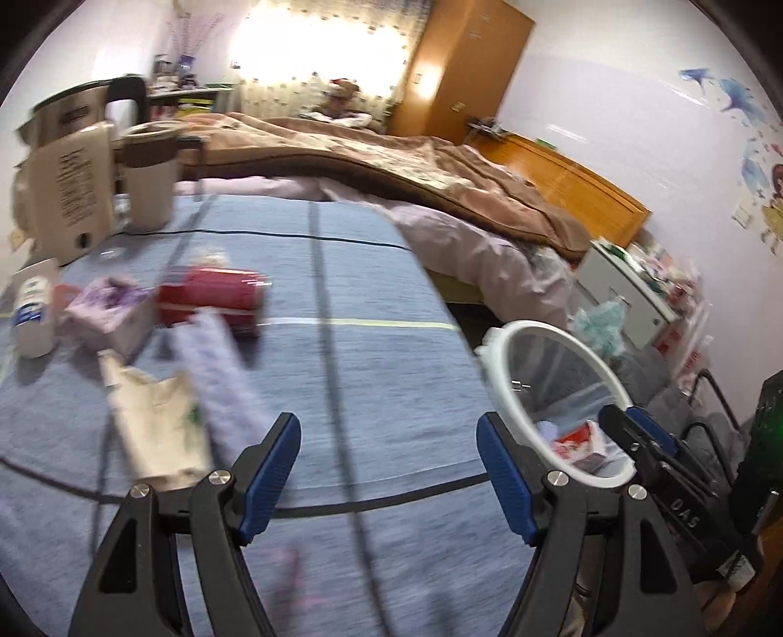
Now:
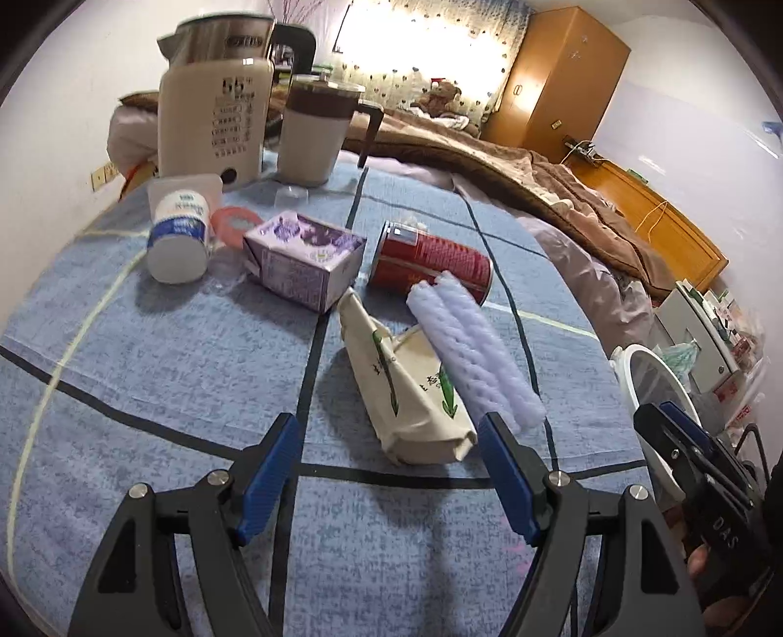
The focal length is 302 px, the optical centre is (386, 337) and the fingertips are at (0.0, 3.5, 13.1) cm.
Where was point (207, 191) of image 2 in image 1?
[48, 273]
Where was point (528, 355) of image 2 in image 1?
[331, 368]
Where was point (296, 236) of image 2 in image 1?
[96, 302]
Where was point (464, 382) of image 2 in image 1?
[208, 418]
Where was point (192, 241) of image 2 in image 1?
[34, 324]
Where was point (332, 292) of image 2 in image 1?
[126, 346]
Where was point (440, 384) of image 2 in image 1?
[186, 423]
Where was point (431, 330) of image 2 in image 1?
[187, 370]
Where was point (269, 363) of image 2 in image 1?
[87, 416]
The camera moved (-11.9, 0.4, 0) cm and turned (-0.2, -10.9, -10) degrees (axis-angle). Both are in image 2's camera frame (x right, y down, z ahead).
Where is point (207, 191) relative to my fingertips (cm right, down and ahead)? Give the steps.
In image 1: (48, 273)
Lens distortion: too large to triangulate
Depth ≈ 17.6 cm
Right of the camera ≈ -13.3 cm
Down from the camera ≈ -10.8 cm
Offset = (right, down, depth) − fingertips = (-13.3, -10.8, 17.6) − (0.0, 3.5, 13.1) = (-13.3, -14.3, 4.5) cm
Between the fingers? no
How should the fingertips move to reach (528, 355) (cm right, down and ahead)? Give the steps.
In image 1: (331, 368)
Lens distortion: too large to triangulate
Depth ≈ 22.8 cm
Right of the camera ≈ 11.7 cm
Down from the camera ≈ 1.4 cm
Offset = (right, down, depth) − fingertips = (11.7, 1.4, 22.8) − (0.0, 3.5, 13.1) = (11.7, -2.1, 9.7) cm
Between the fingers? no
